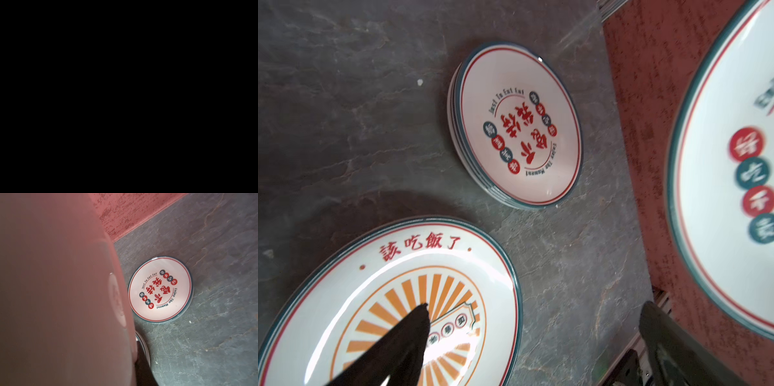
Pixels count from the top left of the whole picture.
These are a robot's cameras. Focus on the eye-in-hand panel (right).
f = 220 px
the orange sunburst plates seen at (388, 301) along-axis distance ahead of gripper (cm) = 5
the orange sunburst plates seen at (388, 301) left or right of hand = left
